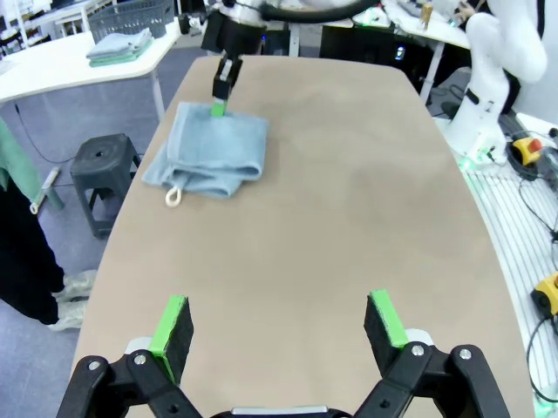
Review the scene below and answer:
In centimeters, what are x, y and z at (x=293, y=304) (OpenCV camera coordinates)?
(1.9, 10.8, 37.1)

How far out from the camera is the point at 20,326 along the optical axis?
1.11m

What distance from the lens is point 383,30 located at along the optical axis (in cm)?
157.2

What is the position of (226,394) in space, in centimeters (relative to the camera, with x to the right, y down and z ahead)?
(-5.5, 19.3, 29.7)

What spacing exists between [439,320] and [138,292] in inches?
15.40

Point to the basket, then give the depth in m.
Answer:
(132, 15), 0.869 m

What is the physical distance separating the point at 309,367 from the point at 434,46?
2045mm

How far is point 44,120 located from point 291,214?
2.85 meters

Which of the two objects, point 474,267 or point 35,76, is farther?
point 35,76

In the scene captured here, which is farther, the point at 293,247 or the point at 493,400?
the point at 293,247

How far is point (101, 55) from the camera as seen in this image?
0.80 meters

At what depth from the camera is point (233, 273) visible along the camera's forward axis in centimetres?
39.4

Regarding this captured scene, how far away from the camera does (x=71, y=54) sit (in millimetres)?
941

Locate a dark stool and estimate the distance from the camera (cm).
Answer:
(108,165), 119.6 cm

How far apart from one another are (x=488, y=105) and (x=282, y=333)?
2.441 feet

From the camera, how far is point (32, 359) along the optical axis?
3.356 ft

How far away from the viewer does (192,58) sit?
282.0cm

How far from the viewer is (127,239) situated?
0.42m
